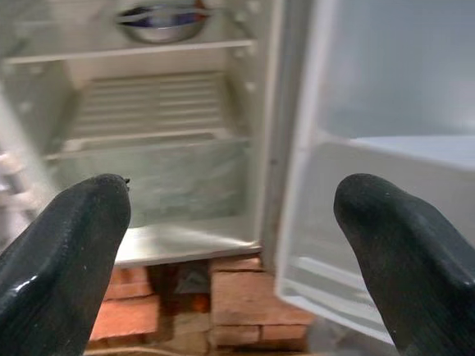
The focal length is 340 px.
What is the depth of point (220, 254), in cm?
74.1
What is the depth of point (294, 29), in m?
0.40
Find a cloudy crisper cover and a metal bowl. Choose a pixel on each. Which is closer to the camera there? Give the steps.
Cloudy crisper cover: at (155, 181), depth ≈ 70.0 cm
Metal bowl: at (162, 22), depth ≈ 50.9 cm
Comparison: 50.9 < 70.0
Closer: metal bowl
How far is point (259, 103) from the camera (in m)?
0.52
